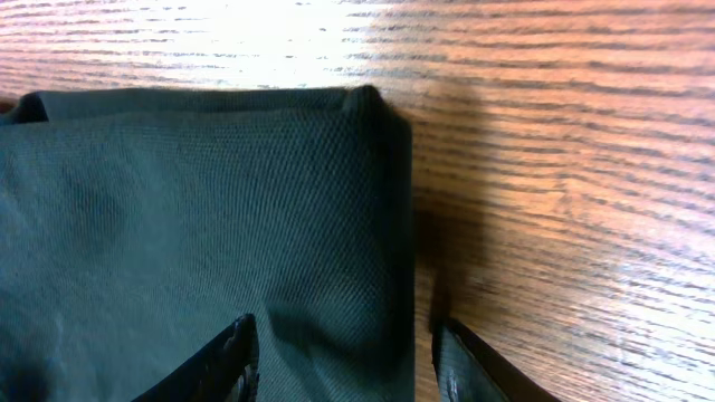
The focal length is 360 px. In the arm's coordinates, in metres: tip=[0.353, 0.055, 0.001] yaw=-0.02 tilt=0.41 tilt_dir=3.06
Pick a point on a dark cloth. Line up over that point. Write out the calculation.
Dark cloth: pixel (205, 207)
Spot straight below the gripper: (353, 332)
Offset right in the picture ~ -0.047 m
Offset up in the picture ~ 0.027 m
Picture right, in the arm's axes = (cos(yaw), sin(yaw)) = (cos(-0.02), sin(-0.02)) = (1.000, -0.020)
Picture up, in the arm's axes = (-sin(yaw), cos(yaw)) = (0.020, 1.000)
Move = offset right * picture right + offset up * picture up = -0.047 * (1.000, -0.020) + 0.027 * (0.020, 1.000) = (-0.046, 0.028) m
New position = tip + move = (0.353, 0.055) + (-0.046, 0.028) = (0.307, 0.083) m
Length of the move = sqrt((-0.046)**2 + 0.028**2) = 0.054 m
Lined up already (within 0.02 m)? 0.054 >= 0.02, so no
